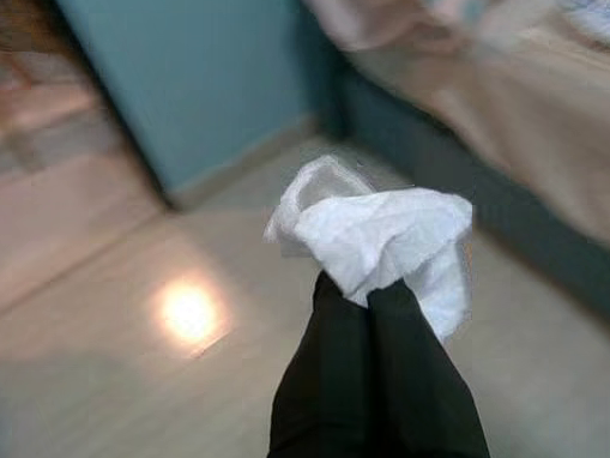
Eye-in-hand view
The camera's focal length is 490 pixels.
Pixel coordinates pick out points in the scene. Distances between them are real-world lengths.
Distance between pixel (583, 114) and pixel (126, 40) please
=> Roughly 30.7 inches in a straight line.
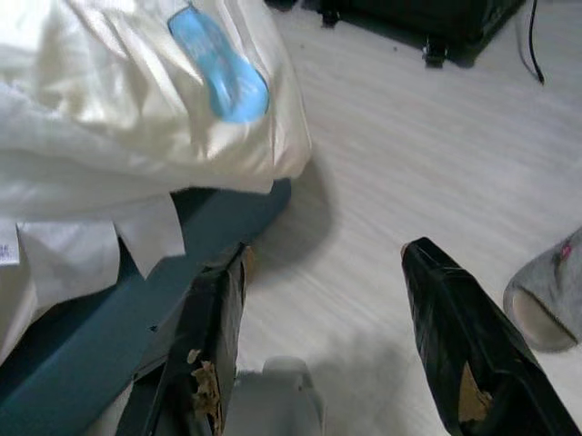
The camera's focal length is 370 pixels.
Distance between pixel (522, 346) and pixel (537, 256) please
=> Roughly 21.2 inches in a straight line.
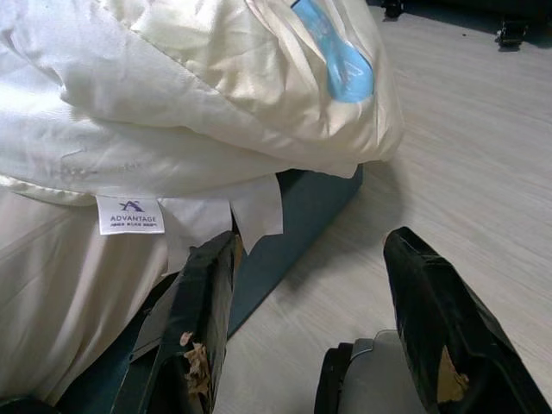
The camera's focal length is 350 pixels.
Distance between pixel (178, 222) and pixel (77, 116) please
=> Roughly 3.9 inches in a straight line.
